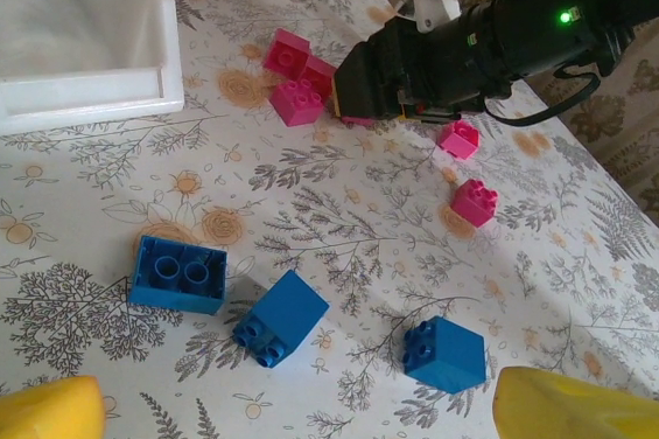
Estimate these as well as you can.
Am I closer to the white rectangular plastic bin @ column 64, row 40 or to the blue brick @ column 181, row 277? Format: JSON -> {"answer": "blue brick"}
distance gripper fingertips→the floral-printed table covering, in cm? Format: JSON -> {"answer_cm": 21}
